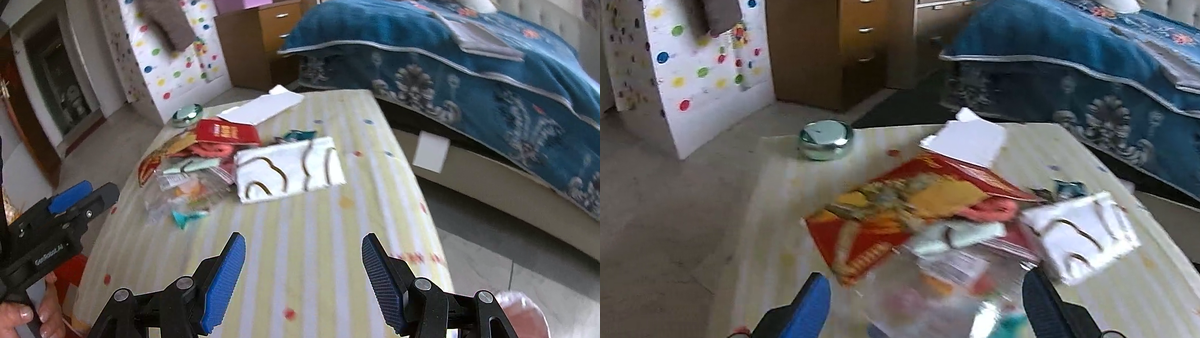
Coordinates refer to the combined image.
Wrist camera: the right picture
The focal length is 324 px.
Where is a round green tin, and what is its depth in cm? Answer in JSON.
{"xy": [825, 142], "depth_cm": 33.6}
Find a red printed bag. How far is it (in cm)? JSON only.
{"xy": [874, 221], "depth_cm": 21.2}
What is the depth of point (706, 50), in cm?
96.3
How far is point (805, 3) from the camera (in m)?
1.092
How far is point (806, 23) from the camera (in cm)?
114.6
